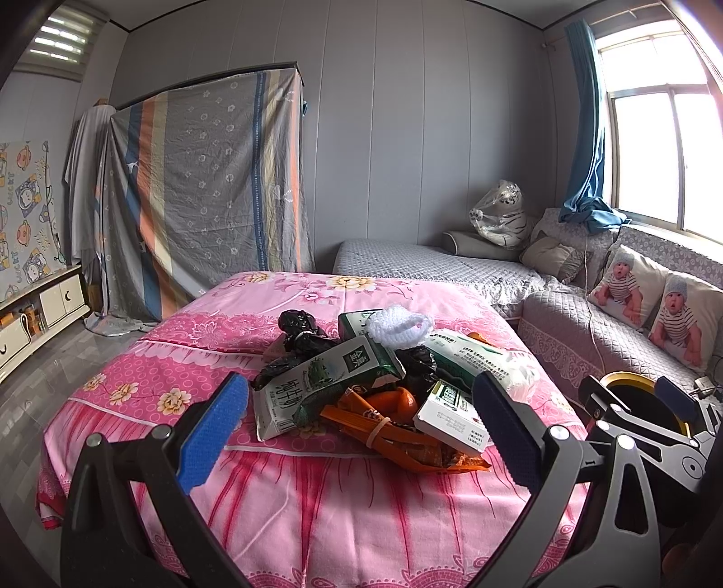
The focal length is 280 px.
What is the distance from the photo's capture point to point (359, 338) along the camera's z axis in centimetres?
30.5

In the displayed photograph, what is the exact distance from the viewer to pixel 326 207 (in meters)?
1.995

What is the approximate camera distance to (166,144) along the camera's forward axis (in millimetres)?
1244

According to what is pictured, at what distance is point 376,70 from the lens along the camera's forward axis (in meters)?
1.634

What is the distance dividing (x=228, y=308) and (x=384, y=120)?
1.885 meters

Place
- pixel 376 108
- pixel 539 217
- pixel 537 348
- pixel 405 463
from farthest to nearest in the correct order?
1. pixel 539 217
2. pixel 376 108
3. pixel 537 348
4. pixel 405 463

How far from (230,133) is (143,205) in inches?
30.18

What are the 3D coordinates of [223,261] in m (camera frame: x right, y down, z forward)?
(-0.836, -0.195, 1.527)

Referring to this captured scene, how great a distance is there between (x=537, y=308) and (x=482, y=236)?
2.944ft

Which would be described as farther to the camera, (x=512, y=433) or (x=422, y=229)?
(x=422, y=229)

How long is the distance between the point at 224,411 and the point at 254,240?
1.572 m

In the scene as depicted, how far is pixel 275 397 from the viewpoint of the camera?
280mm

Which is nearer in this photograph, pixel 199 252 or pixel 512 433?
pixel 512 433

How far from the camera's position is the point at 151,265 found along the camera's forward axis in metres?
1.469

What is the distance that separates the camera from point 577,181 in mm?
1403

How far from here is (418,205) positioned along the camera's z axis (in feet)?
6.683

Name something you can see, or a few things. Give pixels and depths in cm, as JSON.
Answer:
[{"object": "pink bedspread", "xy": [289, 507], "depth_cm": 17.0}, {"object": "milk carton", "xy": [316, 385], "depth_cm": 28.2}]

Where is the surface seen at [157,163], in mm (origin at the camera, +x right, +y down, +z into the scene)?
(-1309, -834, 1272)
